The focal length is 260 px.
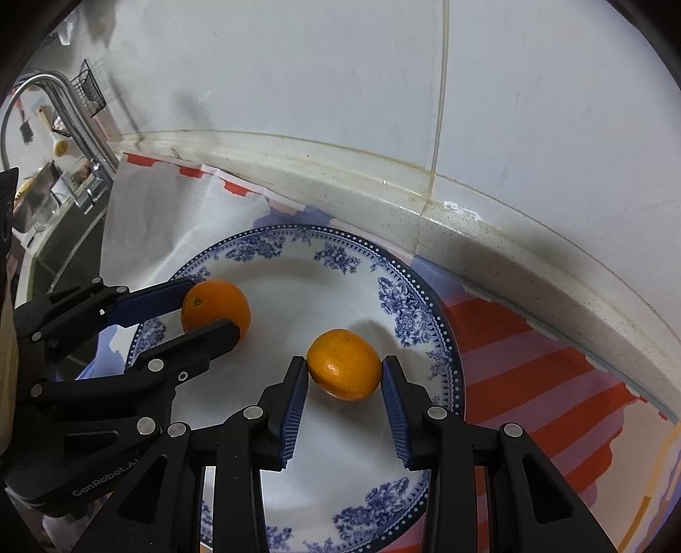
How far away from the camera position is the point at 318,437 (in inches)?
4.76

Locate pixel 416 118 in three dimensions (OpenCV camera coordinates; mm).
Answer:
(33, -81, 100)

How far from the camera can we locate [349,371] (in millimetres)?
103

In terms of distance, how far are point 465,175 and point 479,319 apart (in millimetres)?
81

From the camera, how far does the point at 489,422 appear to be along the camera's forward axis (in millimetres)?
115

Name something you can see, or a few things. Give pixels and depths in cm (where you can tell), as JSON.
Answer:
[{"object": "curved tap", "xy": [64, 111]}, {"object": "blue-and-white floral plate", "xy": [409, 298], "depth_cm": 14.3}, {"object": "lighter orange mandarin", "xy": [344, 364], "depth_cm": 10.4}]

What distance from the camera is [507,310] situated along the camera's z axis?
0.134 metres

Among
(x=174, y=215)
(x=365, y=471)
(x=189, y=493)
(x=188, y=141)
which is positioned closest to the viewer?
(x=189, y=493)

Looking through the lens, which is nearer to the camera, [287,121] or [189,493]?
[189,493]

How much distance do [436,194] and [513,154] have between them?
0.170 feet

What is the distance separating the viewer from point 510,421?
112 mm

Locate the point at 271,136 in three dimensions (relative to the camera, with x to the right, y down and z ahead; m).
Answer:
(-0.054, -0.116, 0.165)

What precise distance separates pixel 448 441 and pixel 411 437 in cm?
1.1

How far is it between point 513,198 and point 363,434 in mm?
138

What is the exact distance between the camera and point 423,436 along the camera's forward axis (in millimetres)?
67

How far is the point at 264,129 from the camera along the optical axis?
0.161 metres

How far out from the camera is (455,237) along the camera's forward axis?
0.130 meters

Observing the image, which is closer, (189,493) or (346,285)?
(189,493)
